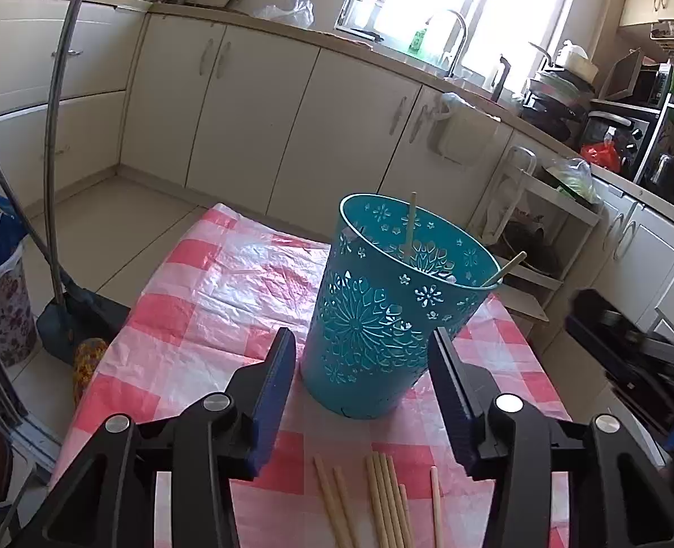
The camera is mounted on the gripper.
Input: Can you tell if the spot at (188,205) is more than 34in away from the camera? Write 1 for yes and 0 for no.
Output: 1
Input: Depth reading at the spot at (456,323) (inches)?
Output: About 8.8in.
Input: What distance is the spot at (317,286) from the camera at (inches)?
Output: About 17.0in.
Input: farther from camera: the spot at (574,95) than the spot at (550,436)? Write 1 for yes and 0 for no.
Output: 1
